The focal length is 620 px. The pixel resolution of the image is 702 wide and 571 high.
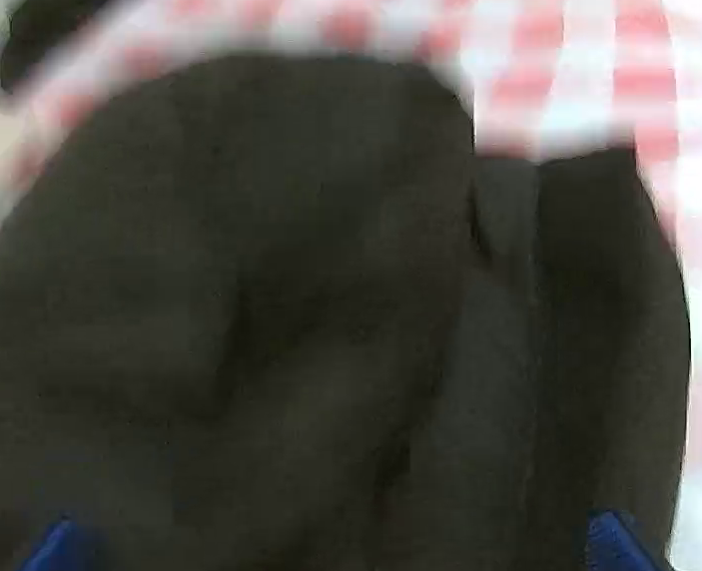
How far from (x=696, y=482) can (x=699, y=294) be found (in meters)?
0.099

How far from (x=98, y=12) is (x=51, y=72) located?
0.455ft

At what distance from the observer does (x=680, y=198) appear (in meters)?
0.305

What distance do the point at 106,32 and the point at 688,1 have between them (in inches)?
27.71

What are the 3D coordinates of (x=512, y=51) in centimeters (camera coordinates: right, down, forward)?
(15.6, -22.9, 55.1)

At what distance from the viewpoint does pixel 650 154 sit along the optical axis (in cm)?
34.9

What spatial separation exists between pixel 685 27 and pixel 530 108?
20.0cm

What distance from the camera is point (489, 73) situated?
1.757ft

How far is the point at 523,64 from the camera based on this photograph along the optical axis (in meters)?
0.526

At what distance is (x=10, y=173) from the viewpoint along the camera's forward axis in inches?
20.95

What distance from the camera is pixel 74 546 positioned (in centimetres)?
10.5

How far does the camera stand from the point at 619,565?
9.4 centimetres

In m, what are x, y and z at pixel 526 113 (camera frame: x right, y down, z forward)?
(0.137, -0.137, 0.457)

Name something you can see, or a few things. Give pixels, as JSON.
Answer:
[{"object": "jacket", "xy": [312, 379]}]

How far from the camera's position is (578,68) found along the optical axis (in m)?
0.486
